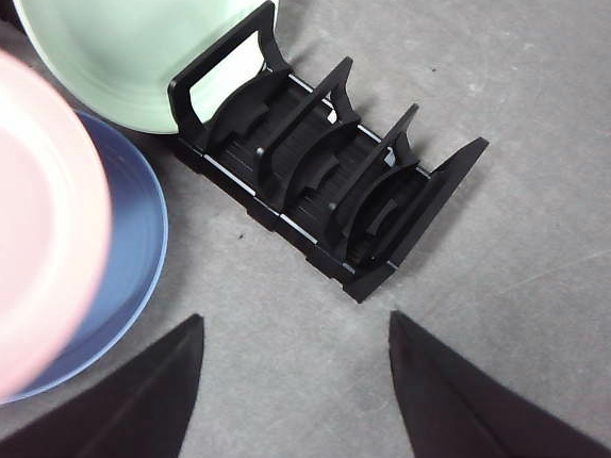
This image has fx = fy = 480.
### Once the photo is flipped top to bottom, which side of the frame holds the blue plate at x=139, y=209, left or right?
left

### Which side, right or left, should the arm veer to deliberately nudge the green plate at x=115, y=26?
left

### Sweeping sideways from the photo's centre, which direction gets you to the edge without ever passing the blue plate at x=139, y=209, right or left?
right

